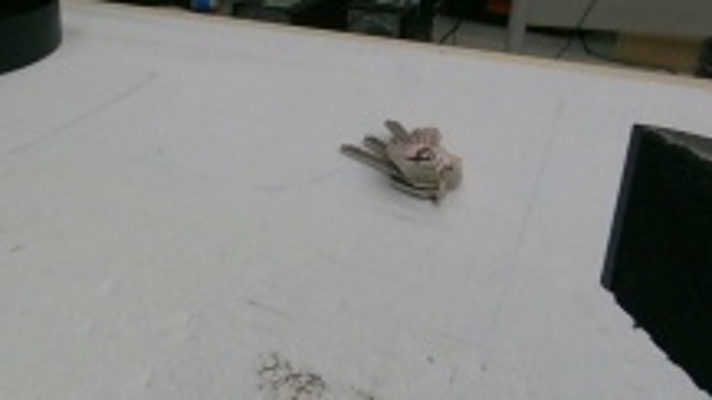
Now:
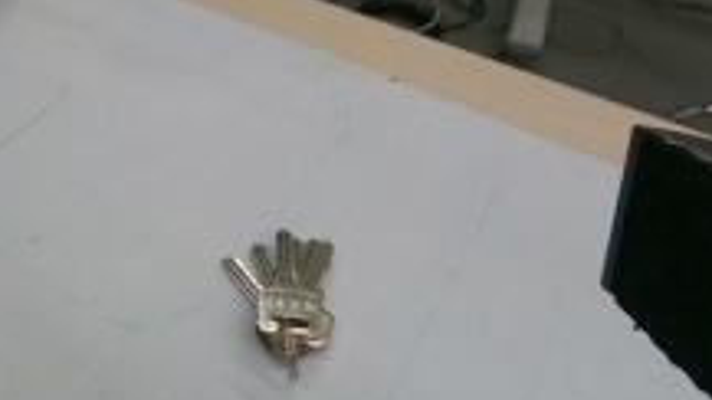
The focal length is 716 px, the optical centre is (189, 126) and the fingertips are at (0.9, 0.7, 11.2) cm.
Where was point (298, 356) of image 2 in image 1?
[436, 190]
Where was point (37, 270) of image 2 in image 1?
[170, 166]
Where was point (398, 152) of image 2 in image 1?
[467, 84]
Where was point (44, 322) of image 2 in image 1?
[190, 193]
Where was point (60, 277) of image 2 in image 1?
[194, 167]
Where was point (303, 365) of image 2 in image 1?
[442, 197]
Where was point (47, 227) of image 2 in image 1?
[170, 143]
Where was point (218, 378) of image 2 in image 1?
[368, 210]
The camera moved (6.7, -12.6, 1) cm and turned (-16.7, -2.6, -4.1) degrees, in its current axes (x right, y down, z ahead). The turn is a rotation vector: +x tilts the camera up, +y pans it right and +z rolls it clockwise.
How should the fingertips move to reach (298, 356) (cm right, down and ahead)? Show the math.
In image 1: (436, 190)
Lens distortion: small
With the camera's turn undone = (436, 190) rotated by (16.7, 2.6, 4.1) degrees = (479, -2)
Disparity in y = -2 - 356 = -358 px
Pixels from centre = -2 - 126 = -128 px
Depth = (focal length * move down - pixels from centre * move ahead) / disparity = (716 * (-12.6) - (-128) * 1) / (-358) = (-9021.6 - (-128)) / (-358) = -8893.6 / (-358) = 24.8 cm
Right of the camera = (x - centre x) * depth / focal length = (298 - 189) * 24.8 / 716 = 3.8 cm
Down from the camera = (y - centre y) * depth / focal length = (356 - 126) * 24.8 / 716 = 8.0 cm
Offset = (right, down, depth) - fingertips = (3.8, 8.0, 24.8) - (0.9, 0.7, 11.2) = (2.9, 7.3, 13.6) cm
Between the fingers? no
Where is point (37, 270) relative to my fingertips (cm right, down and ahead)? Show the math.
In image 1: (170, 166)
Lens distortion: small
With the camera's turn undone = (170, 166) rotated by (16.7, 2.6, 4.1) degrees = (207, -46)
Disparity in y = -46 - 270 = -316 px
Pixels from centre = -46 - 126 = -172 px
Depth = (focal length * move down - pixels from centre * move ahead) / disparity = (716 * (-12.6) - (-172) * 1) / (-316) = (-9021.6 - (-172)) / (-316) = -8849.6 / (-316) = 28.0 cm
Right of the camera = (x - centre x) * depth / focal length = (37 - 189) * 28.0 / 716 = -5.9 cm
Down from the camera = (y - centre y) * depth / focal length = (270 - 126) * 28.0 / 716 = 5.6 cm
Offset = (right, down, depth) - fingertips = (-5.9, 5.6, 28.0) - (0.9, 0.7, 11.2) = (-6.8, 4.9, 16.8) cm
Between the fingers? no
